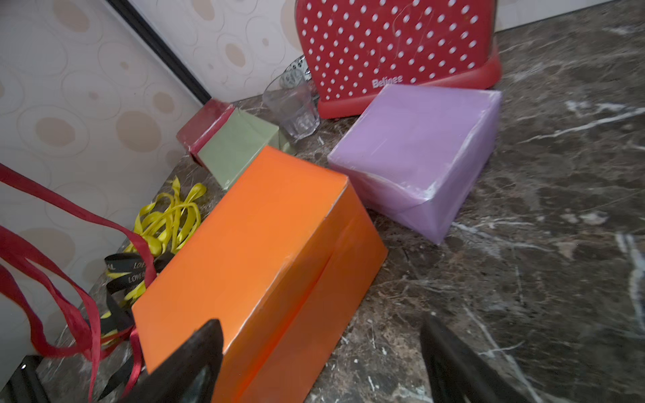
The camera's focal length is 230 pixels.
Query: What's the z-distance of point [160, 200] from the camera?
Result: 57.7 cm.
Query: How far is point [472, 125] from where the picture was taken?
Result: 20.7 cm.
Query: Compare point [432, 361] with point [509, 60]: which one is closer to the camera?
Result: Point [432, 361].
